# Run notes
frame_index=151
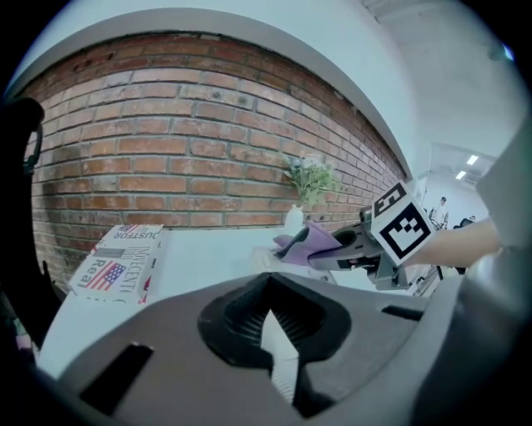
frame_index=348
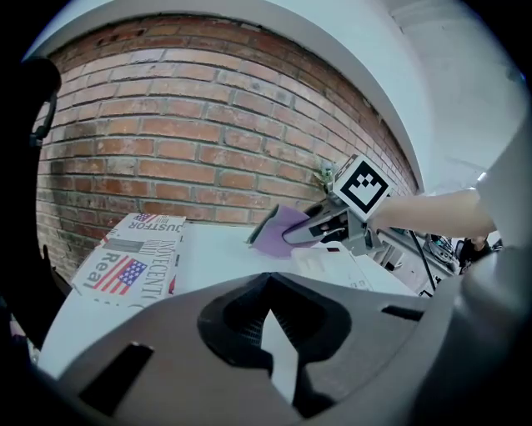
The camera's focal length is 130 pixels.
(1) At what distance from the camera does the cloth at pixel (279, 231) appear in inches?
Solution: 9.4
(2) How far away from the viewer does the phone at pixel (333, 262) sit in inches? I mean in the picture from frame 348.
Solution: 9.2
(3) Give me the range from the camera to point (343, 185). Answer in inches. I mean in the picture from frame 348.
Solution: 5.7
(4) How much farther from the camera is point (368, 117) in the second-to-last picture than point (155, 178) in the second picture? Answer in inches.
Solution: 8.8
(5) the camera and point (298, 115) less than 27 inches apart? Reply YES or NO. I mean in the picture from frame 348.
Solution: YES
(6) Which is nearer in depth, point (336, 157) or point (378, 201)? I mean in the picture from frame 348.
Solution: point (378, 201)
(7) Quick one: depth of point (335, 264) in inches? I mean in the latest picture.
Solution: 9.1
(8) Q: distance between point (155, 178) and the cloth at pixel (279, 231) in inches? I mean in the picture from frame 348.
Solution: 14.4
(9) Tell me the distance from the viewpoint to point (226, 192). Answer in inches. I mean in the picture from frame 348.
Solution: 14.7
